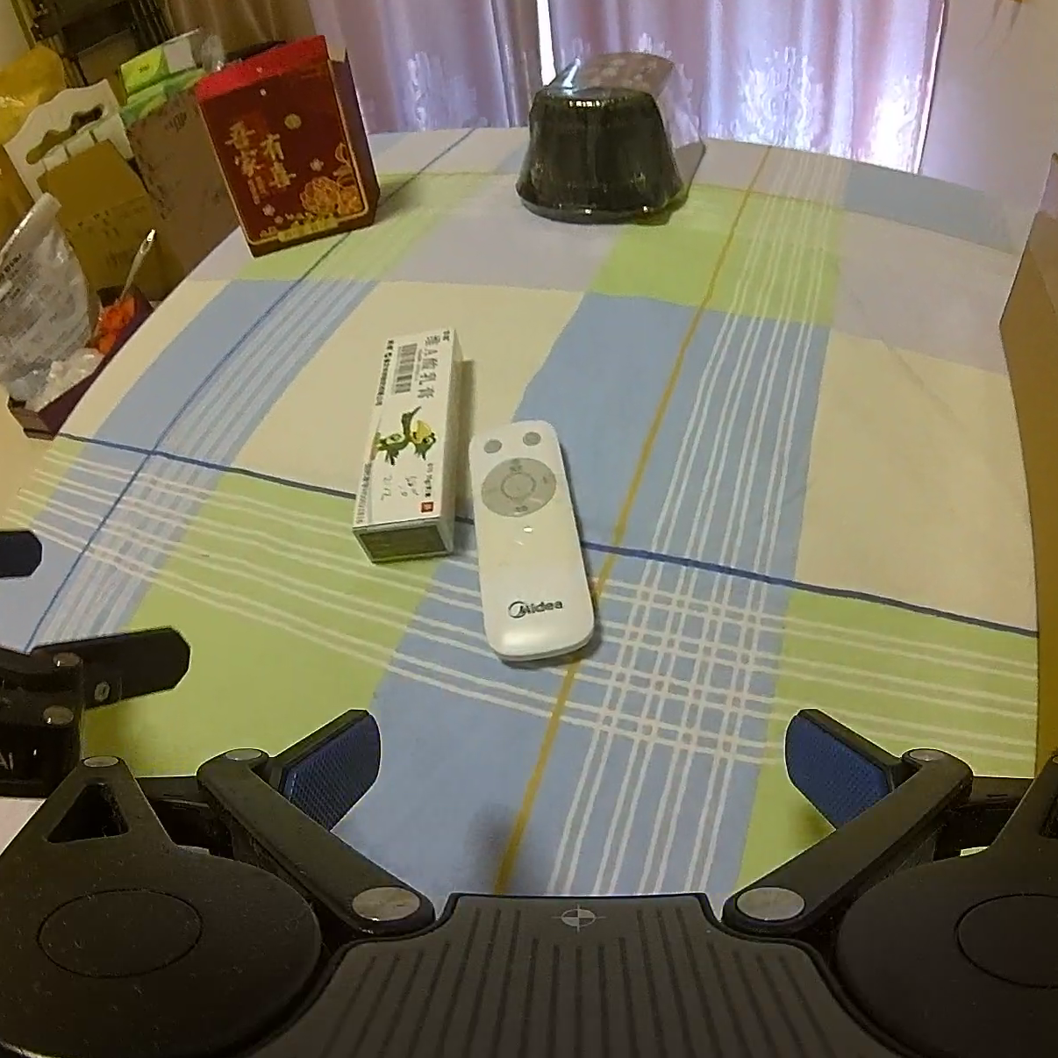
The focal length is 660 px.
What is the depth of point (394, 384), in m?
0.301
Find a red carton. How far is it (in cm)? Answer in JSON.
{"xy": [283, 118], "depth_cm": 35.5}
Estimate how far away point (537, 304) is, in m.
0.368
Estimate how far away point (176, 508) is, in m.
0.306
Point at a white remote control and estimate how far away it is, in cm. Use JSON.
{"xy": [537, 606], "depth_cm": 24.3}
